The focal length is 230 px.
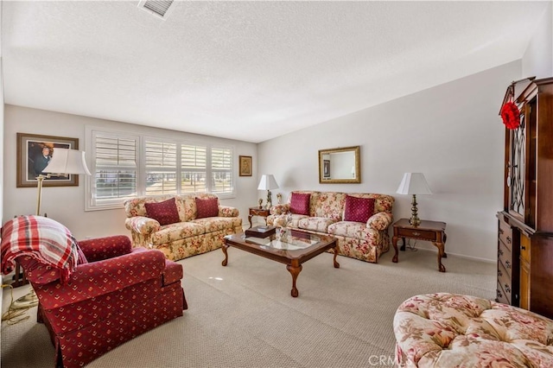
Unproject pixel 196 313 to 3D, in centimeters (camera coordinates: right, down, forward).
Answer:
(-72, 117, 213)

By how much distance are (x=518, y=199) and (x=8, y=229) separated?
3.63 m

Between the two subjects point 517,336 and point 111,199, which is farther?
point 111,199

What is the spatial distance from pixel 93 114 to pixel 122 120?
0.39 meters

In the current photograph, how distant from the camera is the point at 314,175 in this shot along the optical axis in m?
5.05

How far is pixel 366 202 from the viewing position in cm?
388

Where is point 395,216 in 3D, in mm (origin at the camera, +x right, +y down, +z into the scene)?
(2029, 553, 4004)

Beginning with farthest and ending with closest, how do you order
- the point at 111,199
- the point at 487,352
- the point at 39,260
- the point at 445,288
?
the point at 111,199 > the point at 445,288 > the point at 39,260 > the point at 487,352

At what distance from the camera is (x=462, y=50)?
2.63 m

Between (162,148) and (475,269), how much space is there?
5184 mm

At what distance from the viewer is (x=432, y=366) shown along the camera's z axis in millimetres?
977

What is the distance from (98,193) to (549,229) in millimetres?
4888

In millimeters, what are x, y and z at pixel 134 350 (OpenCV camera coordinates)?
(-1018, 1191, 1680)

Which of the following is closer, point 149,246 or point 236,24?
point 236,24

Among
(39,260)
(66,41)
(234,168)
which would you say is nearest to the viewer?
(39,260)

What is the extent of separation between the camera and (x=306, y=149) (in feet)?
16.9

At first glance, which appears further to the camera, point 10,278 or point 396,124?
point 396,124

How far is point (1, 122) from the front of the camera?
7.21 ft

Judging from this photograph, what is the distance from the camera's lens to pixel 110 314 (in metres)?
1.69

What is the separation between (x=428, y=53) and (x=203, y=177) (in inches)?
168

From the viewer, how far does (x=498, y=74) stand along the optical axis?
311 centimetres

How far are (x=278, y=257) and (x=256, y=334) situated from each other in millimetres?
810

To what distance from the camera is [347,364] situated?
1.54 m
